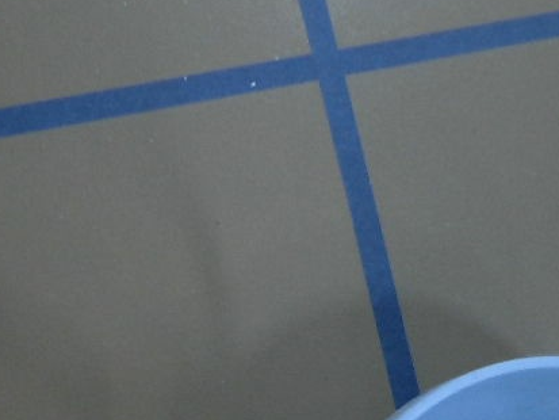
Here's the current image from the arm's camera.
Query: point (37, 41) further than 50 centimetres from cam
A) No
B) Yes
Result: A) No
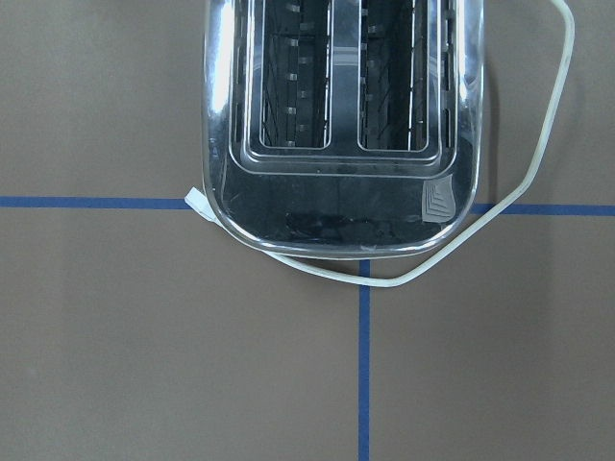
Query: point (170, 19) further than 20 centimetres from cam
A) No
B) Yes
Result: B) Yes
